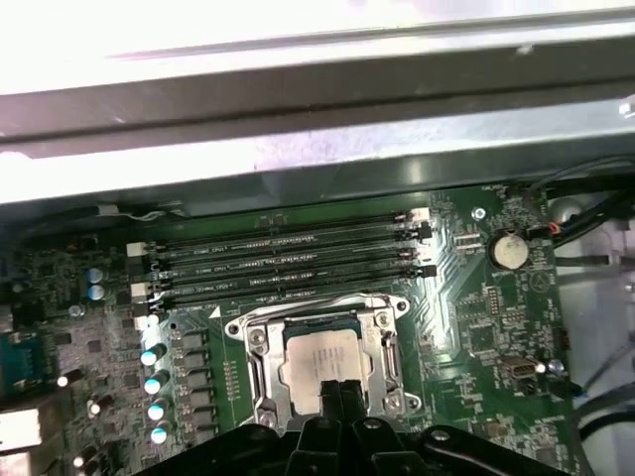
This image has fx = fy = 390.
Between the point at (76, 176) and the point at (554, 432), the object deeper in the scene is the point at (554, 432).
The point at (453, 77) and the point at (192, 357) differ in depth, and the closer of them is the point at (453, 77).
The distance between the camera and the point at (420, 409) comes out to 22.5cm.
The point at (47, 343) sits 21.1cm from the camera.
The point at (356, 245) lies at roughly 22.1cm from the camera.
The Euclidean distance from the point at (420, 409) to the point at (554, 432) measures 8.4cm.
